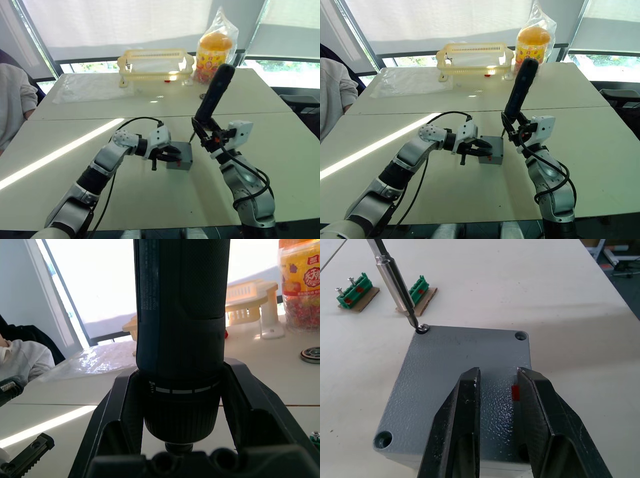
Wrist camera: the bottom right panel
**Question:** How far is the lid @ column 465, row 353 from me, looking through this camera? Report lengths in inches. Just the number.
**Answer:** 4.5

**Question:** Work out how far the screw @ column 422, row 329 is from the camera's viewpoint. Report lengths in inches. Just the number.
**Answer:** 4.9

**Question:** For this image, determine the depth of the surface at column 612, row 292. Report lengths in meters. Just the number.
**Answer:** 0.256

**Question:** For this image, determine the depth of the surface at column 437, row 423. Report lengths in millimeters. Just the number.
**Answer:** 66

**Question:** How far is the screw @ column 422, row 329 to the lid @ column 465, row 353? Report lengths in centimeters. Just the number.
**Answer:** 3.3

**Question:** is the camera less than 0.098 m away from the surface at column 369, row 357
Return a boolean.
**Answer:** False

